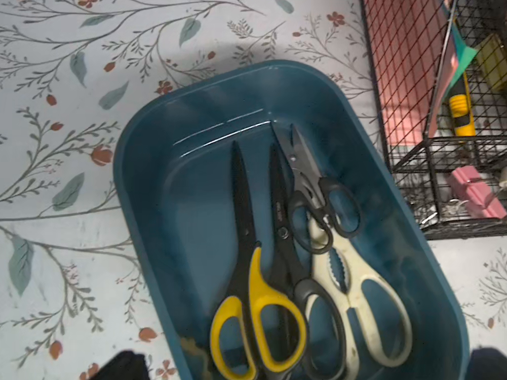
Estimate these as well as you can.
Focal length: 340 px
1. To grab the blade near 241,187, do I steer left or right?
left
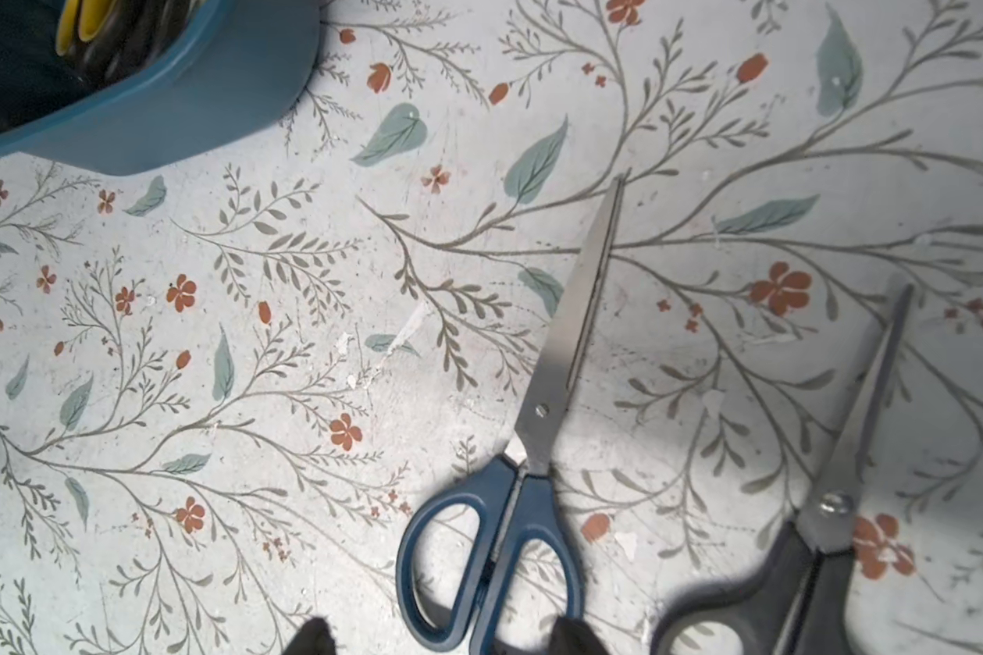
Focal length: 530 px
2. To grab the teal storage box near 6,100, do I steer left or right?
left
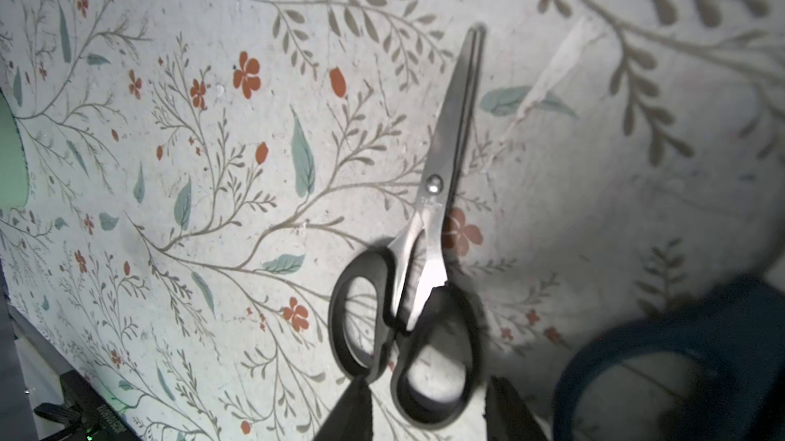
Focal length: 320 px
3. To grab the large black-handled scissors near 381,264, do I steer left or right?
left
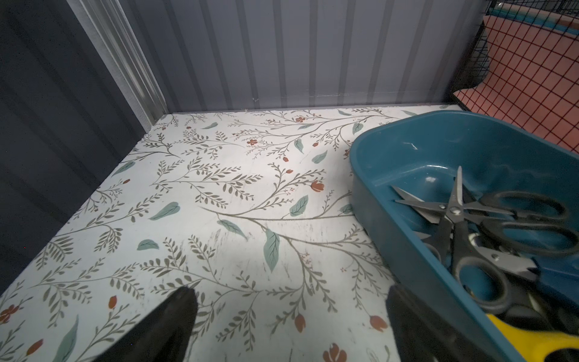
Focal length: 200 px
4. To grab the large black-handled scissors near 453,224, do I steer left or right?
right
